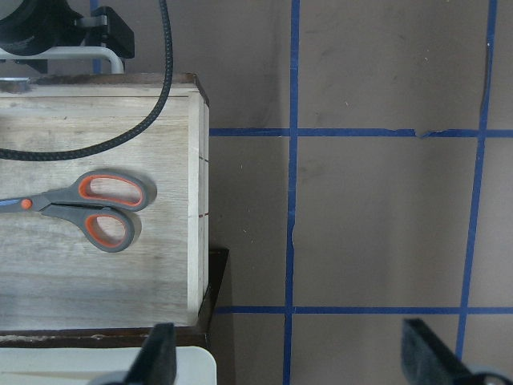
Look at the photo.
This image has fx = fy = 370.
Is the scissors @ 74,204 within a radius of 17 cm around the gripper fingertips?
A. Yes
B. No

B

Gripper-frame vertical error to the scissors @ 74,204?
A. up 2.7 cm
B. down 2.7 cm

A

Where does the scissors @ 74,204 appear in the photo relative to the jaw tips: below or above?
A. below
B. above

B

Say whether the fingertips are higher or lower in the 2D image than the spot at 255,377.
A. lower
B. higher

B

